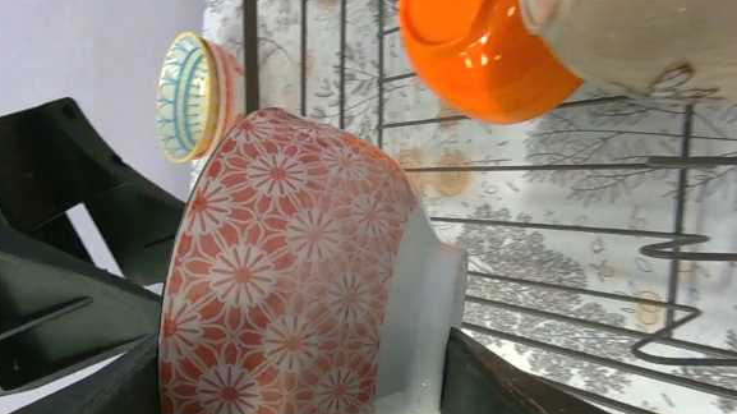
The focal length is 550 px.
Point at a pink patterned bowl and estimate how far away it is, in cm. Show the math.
Pixel: (317, 284)
Edges: (167, 285), (444, 351)
Size in the image = √((444 - 167)² + (351 - 285)²) = 285 px
Real size ≈ 6.4 cm
Depth = focal length · real size / size in the image = 550 · 6.4 / 285 = 12.4 cm
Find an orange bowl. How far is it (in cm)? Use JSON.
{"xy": [486, 64], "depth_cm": 25.2}
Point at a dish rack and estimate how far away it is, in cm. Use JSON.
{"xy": [735, 367], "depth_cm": 23.9}
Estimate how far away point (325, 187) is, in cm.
12.5
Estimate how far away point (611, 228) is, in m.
0.277
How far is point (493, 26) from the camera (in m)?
0.239
